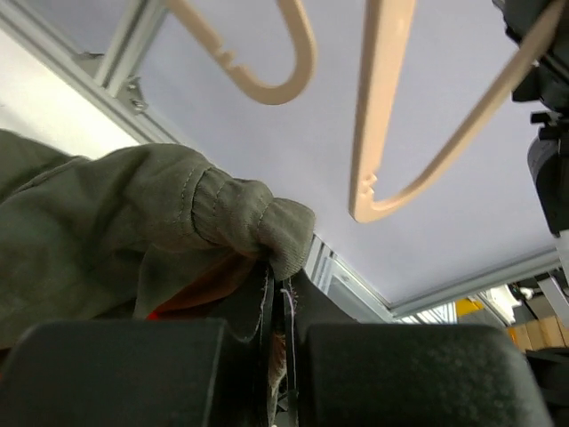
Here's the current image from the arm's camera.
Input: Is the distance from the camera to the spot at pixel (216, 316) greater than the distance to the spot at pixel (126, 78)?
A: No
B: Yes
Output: A
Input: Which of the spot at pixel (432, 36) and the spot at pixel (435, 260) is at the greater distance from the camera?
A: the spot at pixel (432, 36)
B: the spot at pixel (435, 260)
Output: B
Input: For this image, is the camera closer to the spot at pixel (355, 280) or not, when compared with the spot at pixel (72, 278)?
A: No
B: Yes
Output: A
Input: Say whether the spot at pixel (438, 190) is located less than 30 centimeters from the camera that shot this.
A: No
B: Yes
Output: A
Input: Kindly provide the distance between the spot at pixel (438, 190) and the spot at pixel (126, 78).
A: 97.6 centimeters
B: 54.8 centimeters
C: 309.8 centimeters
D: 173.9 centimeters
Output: B
